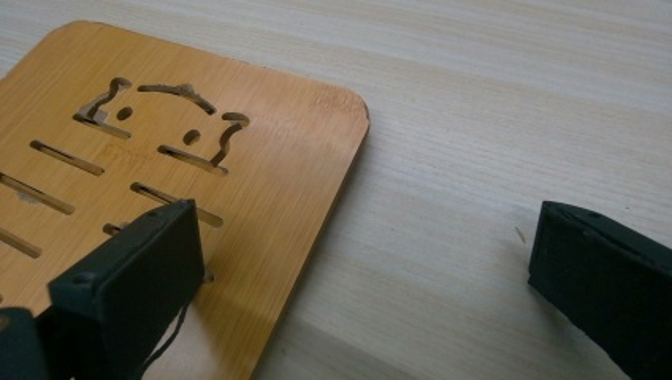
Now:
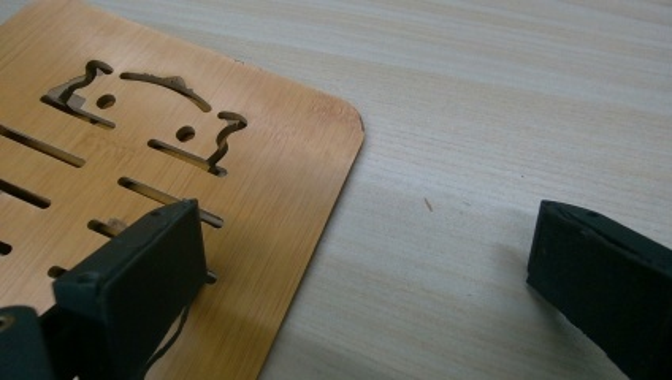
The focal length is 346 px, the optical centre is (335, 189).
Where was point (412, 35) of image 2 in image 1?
[492, 39]
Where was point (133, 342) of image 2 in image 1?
on the gripper
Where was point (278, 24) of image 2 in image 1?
[343, 24]
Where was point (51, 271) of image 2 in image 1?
hidden
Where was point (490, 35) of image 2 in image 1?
[581, 41]
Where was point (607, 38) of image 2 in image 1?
out of view
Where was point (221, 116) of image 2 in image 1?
moved
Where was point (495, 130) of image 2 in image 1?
[591, 152]
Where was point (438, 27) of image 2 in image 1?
[520, 31]
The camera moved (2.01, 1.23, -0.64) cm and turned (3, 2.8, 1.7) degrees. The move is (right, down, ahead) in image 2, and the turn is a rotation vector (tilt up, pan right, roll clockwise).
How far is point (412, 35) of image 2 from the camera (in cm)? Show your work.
Same point in image 1: (492, 39)
Lens distortion: small
Corrected for the turn = (492, 39) rotated by (-3, -2.8, -1.7) degrees = (465, 59)
Parallax in x = 465 - 412 = 53 px
Pixels from centre = 465 - 335 = 130 px
Depth = (focal length * move right - pixels from centre * move ahead) / parallax = (346 * 2.01 - 130 * (-0.64)) / 53 = (695.46 - (-83.2)) / 53 = 778.66 / 53 = 14.7 cm
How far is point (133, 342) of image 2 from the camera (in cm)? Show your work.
Same point in image 1: it moves with the camera, so can't triangulate
Depth: about 5.7 cm
